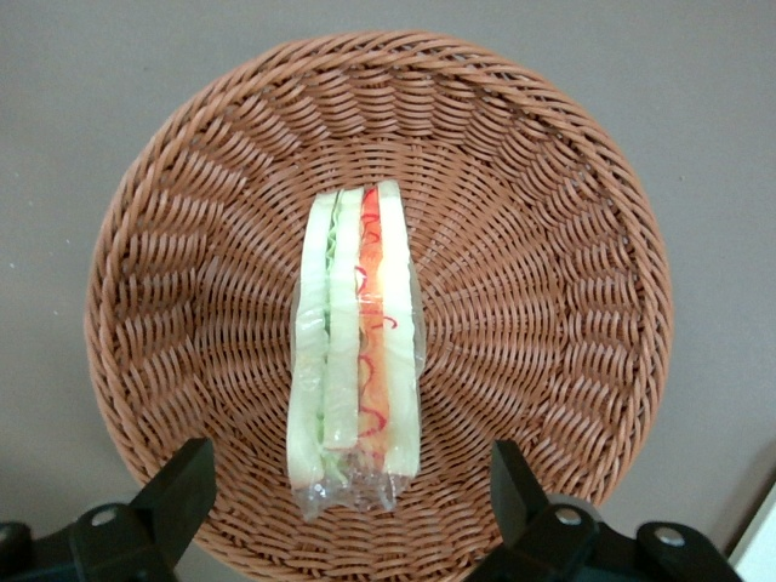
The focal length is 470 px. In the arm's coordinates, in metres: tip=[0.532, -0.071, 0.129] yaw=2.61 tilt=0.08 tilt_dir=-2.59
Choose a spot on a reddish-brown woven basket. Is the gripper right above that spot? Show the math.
Reddish-brown woven basket: at (537, 245)
Going straight down, the gripper lands at: (356, 446)
Error right in the image ≈ 0.102 m
Error up in the image ≈ 0.071 m
Image right, in the arm's axes = (cos(yaw), sin(yaw)) = (cos(2.61), sin(2.61)) = (-0.862, 0.507)
Image up, in the arm's axes = (-sin(yaw), cos(yaw)) = (-0.507, -0.862)
Move = error right · image right + error up · image up = 0.102 · (-0.862, 0.507) + 0.071 · (-0.507, -0.862) = (-0.124, -0.009) m
Target = tip + move = (0.532, -0.071) + (-0.124, -0.009) = (0.408, -0.080) m
Distance to move = √((-0.124)² + (-0.009)²) = 0.124 m
Lined up (within 0.02 m)? 0.124 ≥ 0.02, so no
